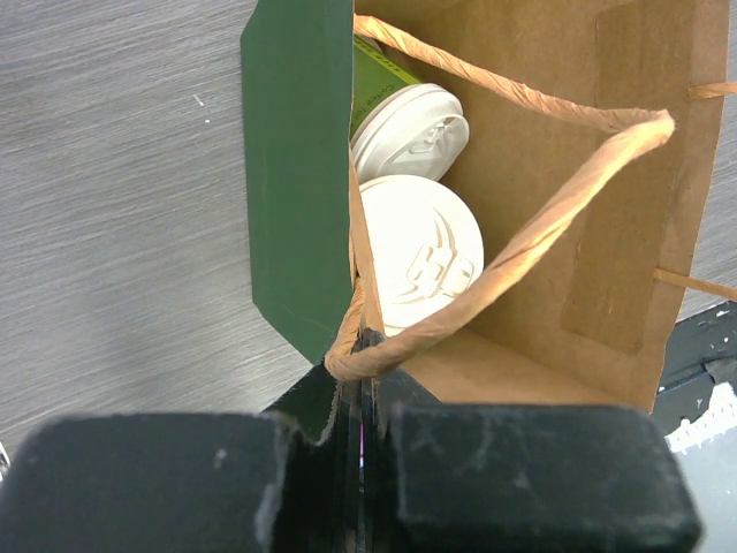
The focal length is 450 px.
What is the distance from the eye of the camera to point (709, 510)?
472 millimetres

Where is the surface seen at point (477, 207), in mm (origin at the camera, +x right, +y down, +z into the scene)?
(72, -47, 301)

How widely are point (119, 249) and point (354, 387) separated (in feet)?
1.106

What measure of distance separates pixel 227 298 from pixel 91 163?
0.150 metres

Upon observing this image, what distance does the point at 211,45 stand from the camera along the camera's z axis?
1.182 ft

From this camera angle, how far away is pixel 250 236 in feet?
1.210

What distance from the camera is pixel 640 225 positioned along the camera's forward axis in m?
0.205

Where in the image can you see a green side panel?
[295,174]

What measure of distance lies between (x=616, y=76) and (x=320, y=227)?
150 mm

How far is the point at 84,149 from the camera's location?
35.2 centimetres

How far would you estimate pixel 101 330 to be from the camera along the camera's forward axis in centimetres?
36.4

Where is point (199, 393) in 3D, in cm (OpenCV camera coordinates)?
(-14.4, 9.7, 38.1)

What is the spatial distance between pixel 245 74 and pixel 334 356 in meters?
0.295

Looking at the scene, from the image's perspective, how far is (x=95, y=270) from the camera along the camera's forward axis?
0.360 meters

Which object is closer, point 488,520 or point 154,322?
point 488,520

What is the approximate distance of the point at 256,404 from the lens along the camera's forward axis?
389 mm

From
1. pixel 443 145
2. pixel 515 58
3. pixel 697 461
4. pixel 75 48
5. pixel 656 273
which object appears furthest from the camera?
pixel 697 461

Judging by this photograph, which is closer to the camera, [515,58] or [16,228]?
[515,58]
